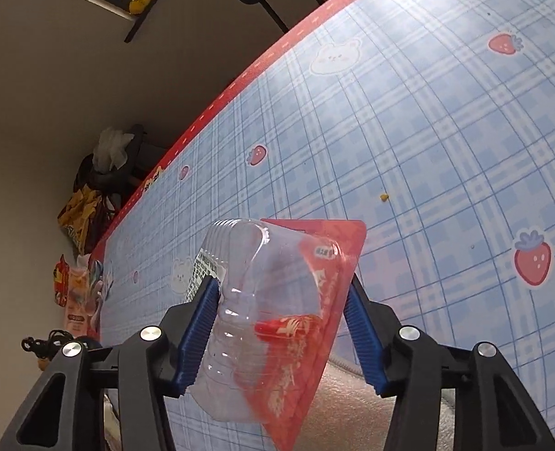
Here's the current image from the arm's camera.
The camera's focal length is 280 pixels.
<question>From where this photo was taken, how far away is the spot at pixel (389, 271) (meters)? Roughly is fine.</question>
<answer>About 0.17 m from the camera.</answer>
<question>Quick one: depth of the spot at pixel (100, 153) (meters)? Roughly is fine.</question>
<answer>Around 1.02 m.</answer>
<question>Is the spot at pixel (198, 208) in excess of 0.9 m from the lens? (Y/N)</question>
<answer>N</answer>
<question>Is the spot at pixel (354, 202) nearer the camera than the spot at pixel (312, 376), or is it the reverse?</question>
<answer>Should be the spot at pixel (312, 376).</answer>
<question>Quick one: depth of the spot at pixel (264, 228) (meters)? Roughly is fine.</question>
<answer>The camera is 0.12 m from the spot at pixel (264, 228).</answer>
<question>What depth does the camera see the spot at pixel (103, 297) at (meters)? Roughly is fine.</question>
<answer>I'd estimate 0.65 m.</answer>
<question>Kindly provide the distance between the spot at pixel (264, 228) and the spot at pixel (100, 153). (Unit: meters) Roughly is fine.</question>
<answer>Straight line: 1.22 m.</answer>
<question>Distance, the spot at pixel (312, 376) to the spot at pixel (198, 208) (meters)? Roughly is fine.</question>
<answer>approx 0.30 m</answer>
